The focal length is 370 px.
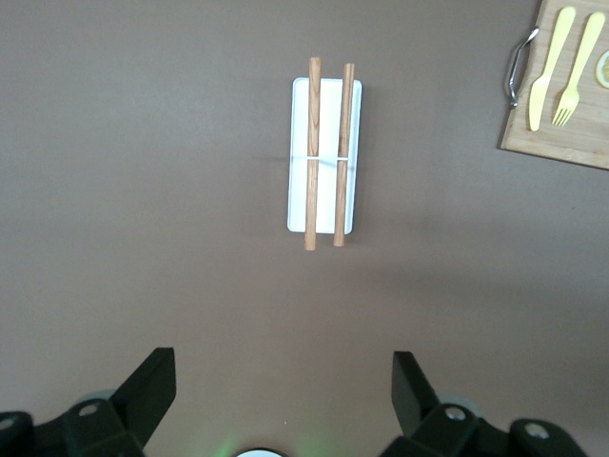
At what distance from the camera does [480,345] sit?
0.652 meters

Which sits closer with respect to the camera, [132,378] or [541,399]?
[132,378]

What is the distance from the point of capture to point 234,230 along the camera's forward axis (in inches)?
24.52

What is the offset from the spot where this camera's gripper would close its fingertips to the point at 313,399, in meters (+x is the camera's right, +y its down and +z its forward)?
(0.021, 0.247, 0.516)

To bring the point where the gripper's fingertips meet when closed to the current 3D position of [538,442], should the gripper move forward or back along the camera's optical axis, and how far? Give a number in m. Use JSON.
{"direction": "back", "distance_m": 0.073}

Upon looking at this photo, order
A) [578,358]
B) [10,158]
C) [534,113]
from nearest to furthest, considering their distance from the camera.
[534,113]
[10,158]
[578,358]

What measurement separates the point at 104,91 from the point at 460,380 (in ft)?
2.568

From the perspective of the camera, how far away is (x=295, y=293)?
0.642m

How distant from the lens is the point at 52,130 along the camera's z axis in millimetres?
598

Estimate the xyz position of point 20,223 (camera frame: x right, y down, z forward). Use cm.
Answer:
(-49.4, -1.6, 62.8)

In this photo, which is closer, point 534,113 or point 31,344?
point 534,113

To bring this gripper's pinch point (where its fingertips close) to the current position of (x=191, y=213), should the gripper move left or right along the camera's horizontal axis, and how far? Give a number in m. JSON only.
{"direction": "left", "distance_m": 0.184}

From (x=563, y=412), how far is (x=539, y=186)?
42.5 centimetres

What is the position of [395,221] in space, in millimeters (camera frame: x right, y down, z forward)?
(146, -19, 614)

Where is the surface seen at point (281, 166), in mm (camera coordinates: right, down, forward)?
(-43, -108, 600)

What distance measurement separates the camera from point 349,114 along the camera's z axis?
0.484 metres

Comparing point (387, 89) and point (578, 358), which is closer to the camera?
point (387, 89)

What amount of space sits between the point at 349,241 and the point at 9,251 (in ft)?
1.940

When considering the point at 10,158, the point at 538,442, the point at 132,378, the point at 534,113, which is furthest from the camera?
the point at 10,158

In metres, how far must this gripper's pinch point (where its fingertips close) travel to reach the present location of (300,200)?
0.455

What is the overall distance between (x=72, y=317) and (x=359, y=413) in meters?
0.552

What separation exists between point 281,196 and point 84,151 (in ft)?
1.093

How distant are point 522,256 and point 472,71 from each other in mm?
314

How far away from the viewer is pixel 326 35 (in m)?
0.561

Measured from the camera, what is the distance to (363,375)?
0.668m

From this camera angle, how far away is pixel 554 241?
2.012 feet

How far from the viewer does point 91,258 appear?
63.8 centimetres
